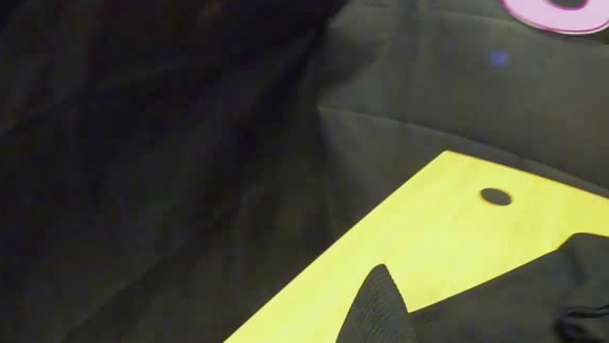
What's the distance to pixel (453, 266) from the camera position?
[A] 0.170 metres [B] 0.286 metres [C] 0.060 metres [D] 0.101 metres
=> B
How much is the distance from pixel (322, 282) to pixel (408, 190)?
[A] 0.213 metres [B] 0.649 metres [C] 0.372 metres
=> A
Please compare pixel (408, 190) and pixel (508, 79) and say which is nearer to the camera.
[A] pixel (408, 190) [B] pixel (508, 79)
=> A
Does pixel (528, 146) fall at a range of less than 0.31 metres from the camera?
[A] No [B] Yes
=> A
